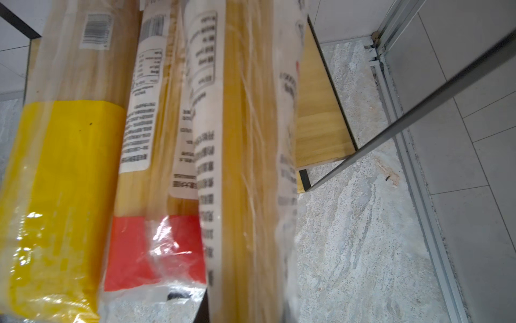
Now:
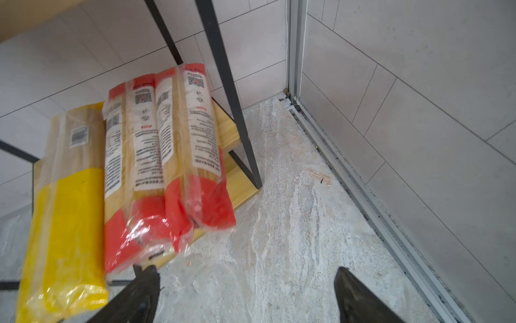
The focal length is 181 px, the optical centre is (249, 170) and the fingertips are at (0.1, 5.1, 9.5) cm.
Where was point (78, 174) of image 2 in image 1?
[85, 104]
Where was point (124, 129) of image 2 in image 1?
[169, 52]
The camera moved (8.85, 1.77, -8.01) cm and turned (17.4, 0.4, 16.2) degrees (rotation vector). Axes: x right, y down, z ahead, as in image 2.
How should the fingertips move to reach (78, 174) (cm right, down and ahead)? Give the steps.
In image 1: (85, 104)
Lens distortion: small, but non-square pixels can throw off triangulation
Depth by eye ≈ 23.4 cm
Right of the camera ≈ -22.3 cm
Down from the camera ≈ 0.3 cm
Offset = (right, down, depth) - fingertips = (-22.3, 0.3, 23.4) - (0.1, 5.1, 9.5) = (-22.4, -4.8, 13.9) cm
Between the fingers? no
